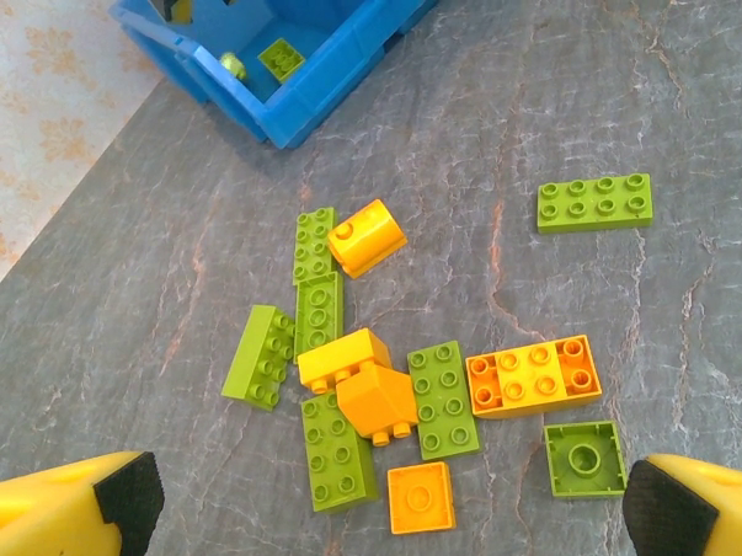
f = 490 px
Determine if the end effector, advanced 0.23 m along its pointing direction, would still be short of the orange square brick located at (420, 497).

No

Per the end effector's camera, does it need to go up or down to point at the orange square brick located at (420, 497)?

Down

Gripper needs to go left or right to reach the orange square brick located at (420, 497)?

Right

